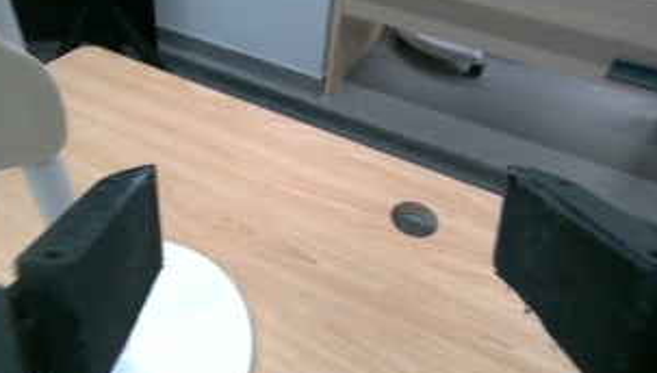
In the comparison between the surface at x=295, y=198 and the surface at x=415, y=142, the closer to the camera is the surface at x=295, y=198.
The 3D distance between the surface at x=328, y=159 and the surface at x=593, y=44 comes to 1078 mm.
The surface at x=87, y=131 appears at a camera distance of 539 mm.
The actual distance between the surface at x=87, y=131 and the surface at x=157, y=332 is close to 296 mm.
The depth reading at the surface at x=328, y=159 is 555 mm.
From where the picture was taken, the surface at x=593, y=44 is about 1294 mm away.
